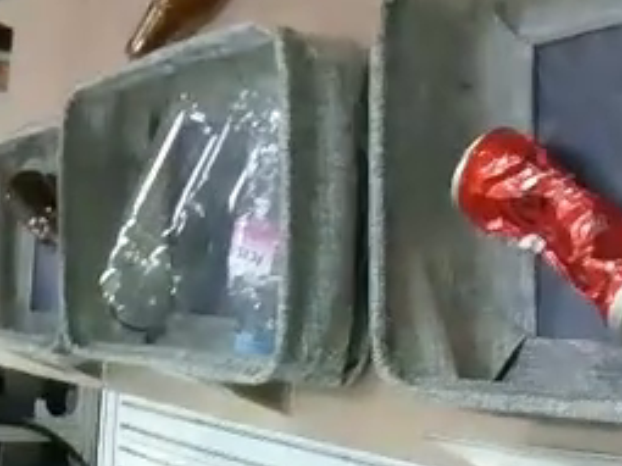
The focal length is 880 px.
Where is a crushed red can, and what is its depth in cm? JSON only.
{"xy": [525, 198], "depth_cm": 39.8}
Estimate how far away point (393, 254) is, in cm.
43.3
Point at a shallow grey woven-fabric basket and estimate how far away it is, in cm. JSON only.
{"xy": [313, 74], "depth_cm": 50.2}
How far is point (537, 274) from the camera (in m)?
0.442
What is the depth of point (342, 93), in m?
0.510
